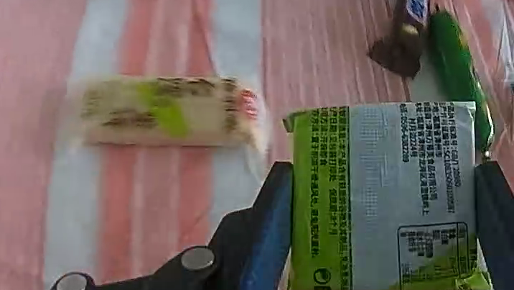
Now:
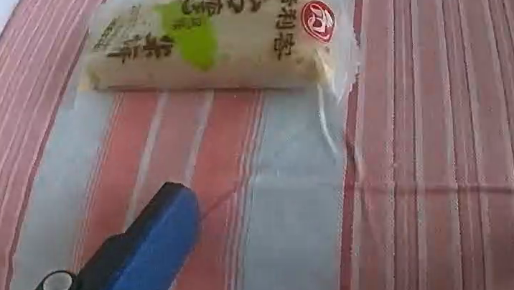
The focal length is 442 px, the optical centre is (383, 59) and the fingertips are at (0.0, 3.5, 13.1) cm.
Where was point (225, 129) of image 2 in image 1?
[191, 175]
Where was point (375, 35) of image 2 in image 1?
[277, 107]
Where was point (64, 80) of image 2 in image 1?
[51, 133]
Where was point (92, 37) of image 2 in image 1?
[73, 101]
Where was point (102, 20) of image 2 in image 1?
[79, 87]
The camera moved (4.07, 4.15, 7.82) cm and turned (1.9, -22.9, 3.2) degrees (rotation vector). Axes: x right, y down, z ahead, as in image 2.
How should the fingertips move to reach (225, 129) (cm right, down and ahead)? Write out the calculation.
In image 1: (191, 175)
Lens distortion: too large to triangulate
Estimated depth: about 12.6 cm
Right of the camera: about -4.8 cm
Down from the camera: about 2.1 cm
From the fingertips = (right, down, depth) - fingertips = (-4.8, 2.1, 12.6) - (0.0, 3.5, 13.1) = (-4.8, -1.4, -0.5) cm
Would closing now pinch that exact spot? maybe
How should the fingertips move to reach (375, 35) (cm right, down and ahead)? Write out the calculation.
In image 1: (277, 107)
Lens distortion: small
Without the rotation = (277, 107) rotated by (-1.9, 22.9, -3.2) degrees = (459, 122)
Shift in y = 122 - 35 = 87 px
Pixels from centre = 122 - 59 = 63 px
Depth = (focal length * move down - pixels from centre * move ahead) / shift = (442 * 4.15 - 63 * 7.82) / 87 = (1834.3 - 492.66) / 87 = 1341.64 / 87 = 15.4 cm
Right of the camera = (x - centre x) * depth / focal length = (375 - 383) * 15.4 / 442 = -0.3 cm
Down from the camera = (y - centre y) * depth / focal length = (35 - 59) * 15.4 / 442 = -0.8 cm
From the fingertips = (right, down, depth) - fingertips = (-0.3, -0.8, 15.4) - (0.0, 3.5, 13.1) = (-0.3, -4.3, 2.3) cm
Would closing now pinch that exact spot? no
